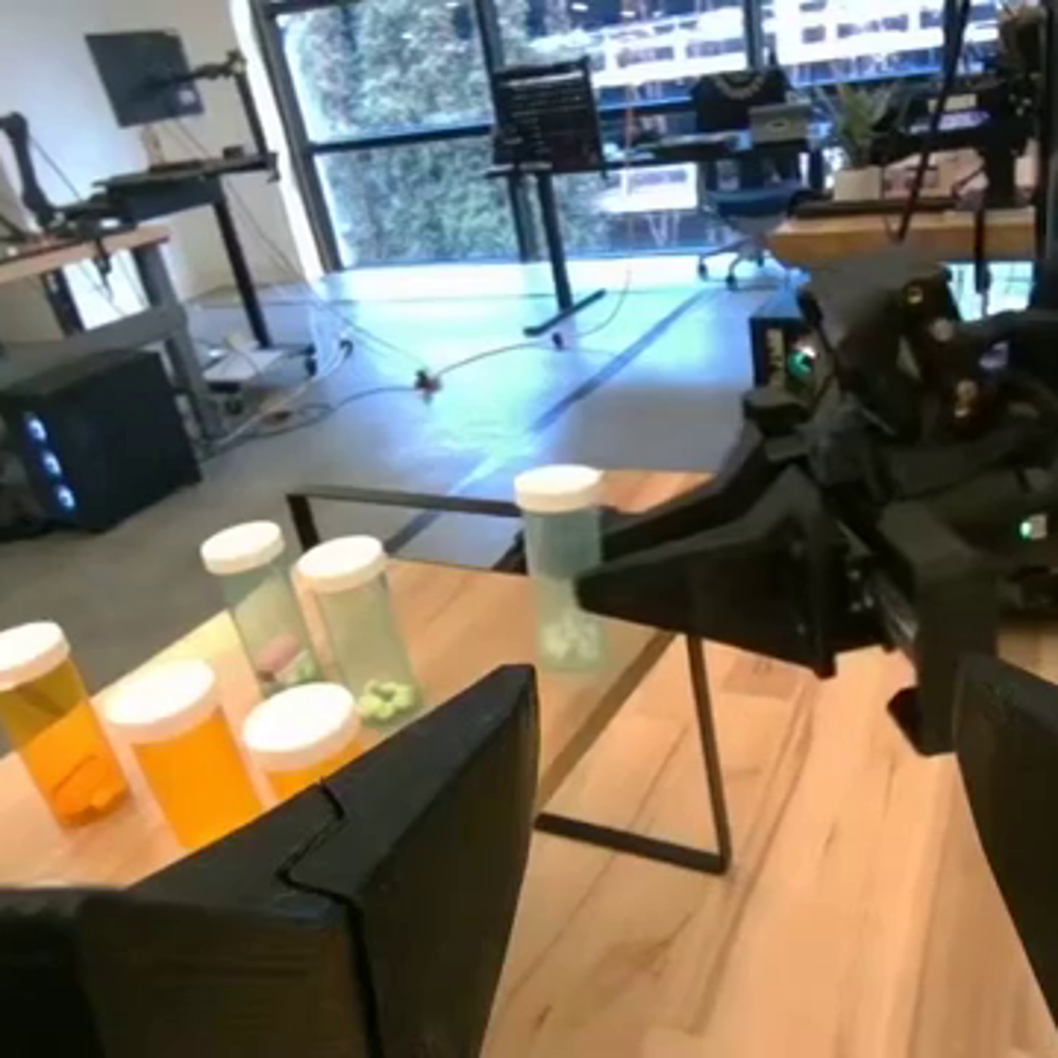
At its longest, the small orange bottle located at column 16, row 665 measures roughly 6.5 cm.
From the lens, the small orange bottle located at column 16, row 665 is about 27.6 cm away.
